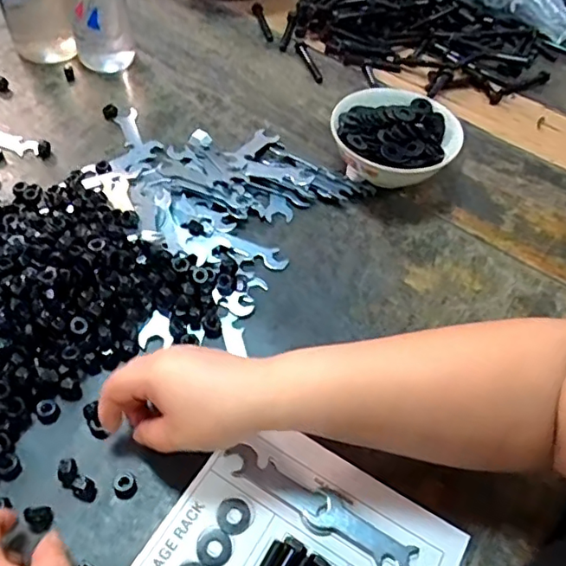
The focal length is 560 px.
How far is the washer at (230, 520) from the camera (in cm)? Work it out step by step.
Endpoints: (233, 497), (233, 535)
Real size ~ 2.7 cm
Apparent size = 535 - 497 = 38 px
Depth = focal length * real size / apparent size = 560 * 2.7 / 38 = 39.8 cm
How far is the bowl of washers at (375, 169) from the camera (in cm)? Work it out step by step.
Endpoints: (331, 134), (463, 134)
Real size ~ 14.7 cm
Apparent size = 463 - 331 = 132 px
Depth = focal length * real size / apparent size = 560 * 14.7 / 132 = 62.4 cm
